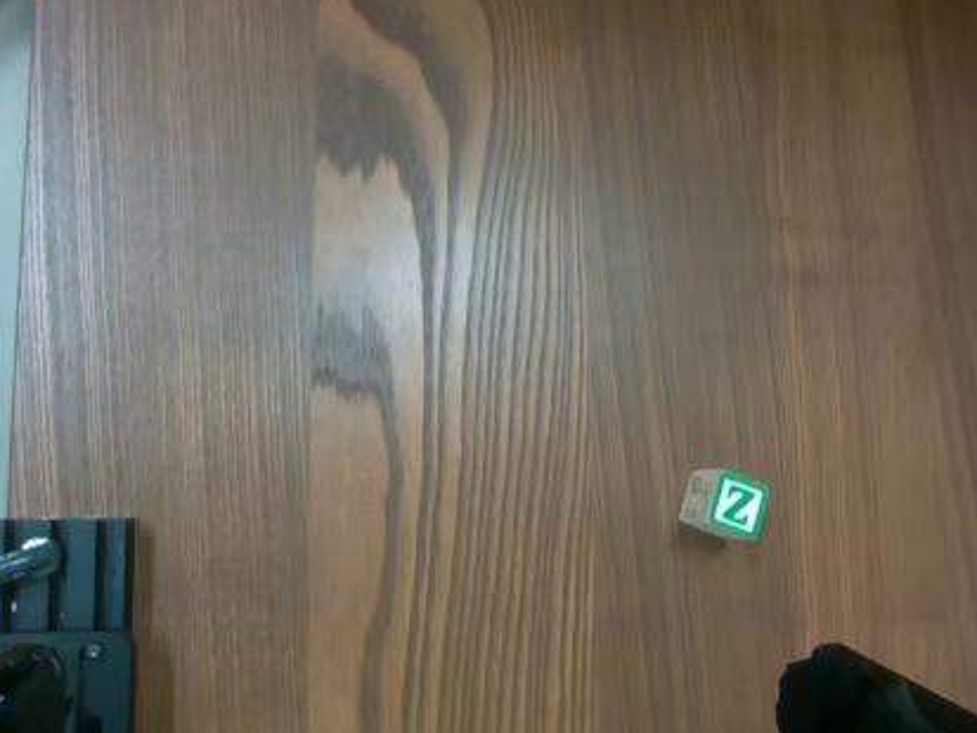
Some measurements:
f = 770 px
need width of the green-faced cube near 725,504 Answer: 4 centimetres
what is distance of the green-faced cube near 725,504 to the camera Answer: 40 centimetres
